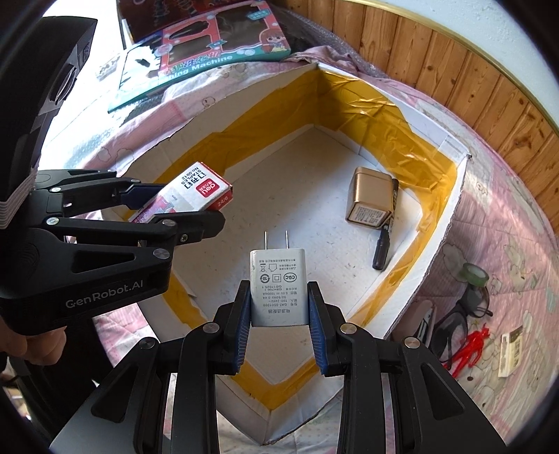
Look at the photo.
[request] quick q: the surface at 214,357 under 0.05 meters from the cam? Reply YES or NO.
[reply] NO
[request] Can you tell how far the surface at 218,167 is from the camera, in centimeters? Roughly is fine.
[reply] 24 centimeters
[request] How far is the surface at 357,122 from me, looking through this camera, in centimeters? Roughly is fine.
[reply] 25 centimeters
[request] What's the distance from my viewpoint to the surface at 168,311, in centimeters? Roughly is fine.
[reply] 12 centimeters
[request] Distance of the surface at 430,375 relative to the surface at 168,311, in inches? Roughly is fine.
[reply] 6 inches
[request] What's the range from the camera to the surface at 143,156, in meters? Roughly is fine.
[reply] 0.16 meters
